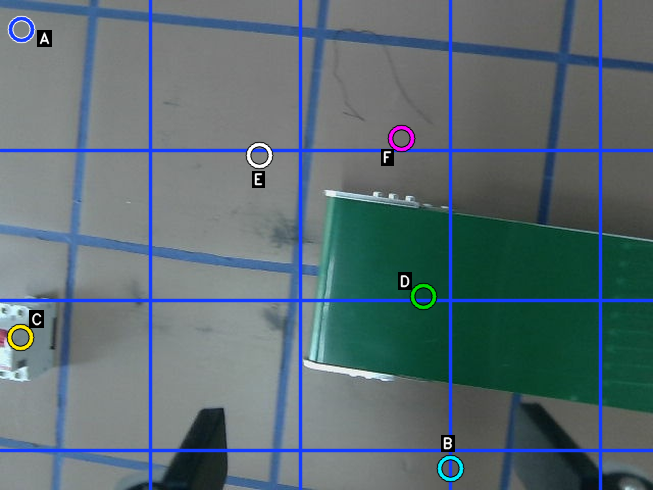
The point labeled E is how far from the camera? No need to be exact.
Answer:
49 cm
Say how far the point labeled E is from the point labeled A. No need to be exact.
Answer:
29 cm
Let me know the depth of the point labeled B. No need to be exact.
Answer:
49 cm
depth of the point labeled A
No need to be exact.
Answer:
50 cm
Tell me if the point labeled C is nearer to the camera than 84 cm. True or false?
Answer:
true
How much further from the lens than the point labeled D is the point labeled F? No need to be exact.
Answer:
6 cm
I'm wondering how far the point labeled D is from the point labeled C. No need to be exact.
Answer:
39 cm
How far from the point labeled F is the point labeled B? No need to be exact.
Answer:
35 cm
